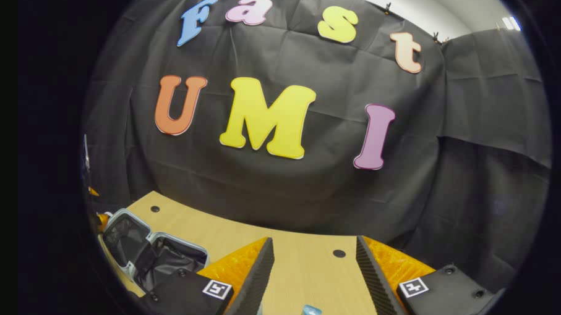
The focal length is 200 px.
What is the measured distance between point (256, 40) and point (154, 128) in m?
0.62

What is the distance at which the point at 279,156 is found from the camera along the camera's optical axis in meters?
0.82

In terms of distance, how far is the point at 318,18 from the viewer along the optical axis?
0.72 metres

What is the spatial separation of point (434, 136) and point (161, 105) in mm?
1357

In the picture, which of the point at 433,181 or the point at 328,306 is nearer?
the point at 328,306

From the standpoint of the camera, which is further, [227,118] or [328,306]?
[227,118]

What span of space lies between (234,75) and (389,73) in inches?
27.57

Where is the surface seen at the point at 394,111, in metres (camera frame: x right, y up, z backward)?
(0.510, 0.249, -0.798)

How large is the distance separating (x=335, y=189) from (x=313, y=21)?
87.6 cm

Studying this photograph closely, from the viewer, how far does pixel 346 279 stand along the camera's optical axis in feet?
1.89

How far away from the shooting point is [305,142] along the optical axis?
2.659 ft

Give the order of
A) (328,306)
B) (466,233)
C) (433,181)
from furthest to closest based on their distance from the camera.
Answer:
(433,181) → (466,233) → (328,306)

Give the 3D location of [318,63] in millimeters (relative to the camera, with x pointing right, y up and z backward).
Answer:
(147, 453, -768)

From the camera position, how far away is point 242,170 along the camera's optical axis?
826 millimetres

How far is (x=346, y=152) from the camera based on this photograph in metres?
0.81

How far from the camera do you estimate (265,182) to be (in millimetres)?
838

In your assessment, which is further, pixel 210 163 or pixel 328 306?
pixel 210 163

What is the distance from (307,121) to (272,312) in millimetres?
771

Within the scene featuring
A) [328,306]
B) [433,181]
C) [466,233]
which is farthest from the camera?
[433,181]

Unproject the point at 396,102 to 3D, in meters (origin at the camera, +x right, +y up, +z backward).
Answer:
(0.515, 0.295, -0.789)

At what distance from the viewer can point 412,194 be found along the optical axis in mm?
873

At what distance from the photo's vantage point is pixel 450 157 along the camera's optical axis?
79.9 centimetres

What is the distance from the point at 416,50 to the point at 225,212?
1358 millimetres
